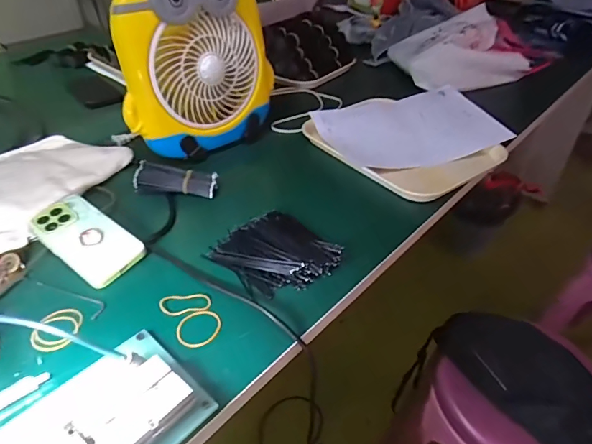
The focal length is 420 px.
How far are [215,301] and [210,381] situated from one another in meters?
0.098

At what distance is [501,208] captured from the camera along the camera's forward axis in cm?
144.9

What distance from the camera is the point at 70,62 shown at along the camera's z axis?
103.4 centimetres

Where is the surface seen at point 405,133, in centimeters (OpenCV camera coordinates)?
(19.2, -15.4, 73.6)

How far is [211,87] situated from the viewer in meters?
0.660

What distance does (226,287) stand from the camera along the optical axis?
482 millimetres

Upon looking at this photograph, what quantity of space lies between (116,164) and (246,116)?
0.227m

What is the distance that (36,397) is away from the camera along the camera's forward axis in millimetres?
386

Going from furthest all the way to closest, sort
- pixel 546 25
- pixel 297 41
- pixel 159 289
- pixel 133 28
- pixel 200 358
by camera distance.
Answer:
pixel 546 25, pixel 297 41, pixel 133 28, pixel 159 289, pixel 200 358

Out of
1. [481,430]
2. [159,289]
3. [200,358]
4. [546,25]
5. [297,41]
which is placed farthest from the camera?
[546,25]

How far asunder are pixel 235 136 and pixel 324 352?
2.720ft

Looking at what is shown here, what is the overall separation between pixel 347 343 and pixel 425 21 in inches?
39.37

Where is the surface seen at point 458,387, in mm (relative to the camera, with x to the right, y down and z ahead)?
(263, 268, 679)

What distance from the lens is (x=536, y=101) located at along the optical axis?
1147 mm

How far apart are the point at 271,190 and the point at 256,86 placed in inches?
7.93

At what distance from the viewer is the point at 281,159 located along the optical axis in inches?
31.64

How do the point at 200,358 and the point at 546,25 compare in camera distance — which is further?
the point at 546,25

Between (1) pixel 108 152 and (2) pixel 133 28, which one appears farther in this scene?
(1) pixel 108 152

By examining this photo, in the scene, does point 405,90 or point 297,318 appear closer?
point 297,318

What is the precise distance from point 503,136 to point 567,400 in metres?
0.406

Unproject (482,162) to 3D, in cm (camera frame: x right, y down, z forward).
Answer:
(30.2, -9.7, 68.2)

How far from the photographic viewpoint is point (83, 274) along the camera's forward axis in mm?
491

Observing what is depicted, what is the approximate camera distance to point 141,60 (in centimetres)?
59.2
